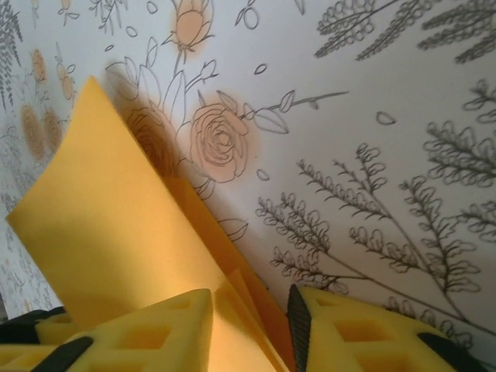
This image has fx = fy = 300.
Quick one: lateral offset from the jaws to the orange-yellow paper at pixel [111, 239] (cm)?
I'd say 7 cm to the left.

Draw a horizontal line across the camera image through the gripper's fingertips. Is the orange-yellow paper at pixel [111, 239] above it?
Yes.

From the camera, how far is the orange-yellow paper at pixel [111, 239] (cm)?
15 cm or so.

